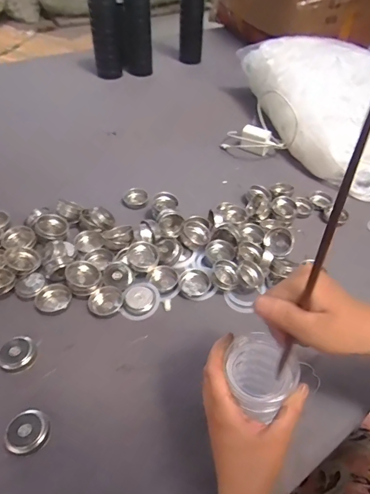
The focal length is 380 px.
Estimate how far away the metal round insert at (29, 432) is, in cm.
39.8
